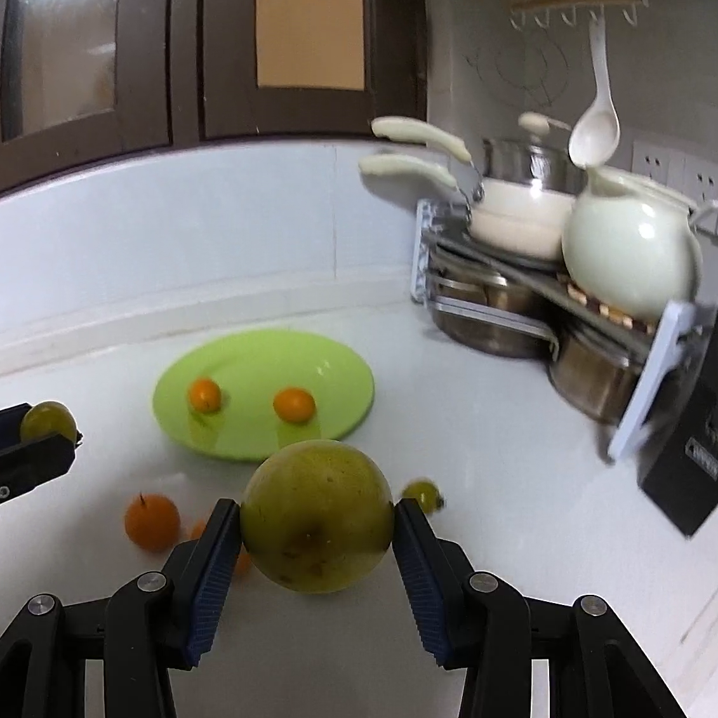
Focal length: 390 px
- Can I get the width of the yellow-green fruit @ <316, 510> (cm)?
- 4.4 cm
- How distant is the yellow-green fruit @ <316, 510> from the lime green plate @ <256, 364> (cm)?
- 35.2 cm
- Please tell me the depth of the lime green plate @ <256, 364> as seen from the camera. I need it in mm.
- 436 mm
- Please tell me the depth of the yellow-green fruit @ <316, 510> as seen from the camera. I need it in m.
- 0.098 m
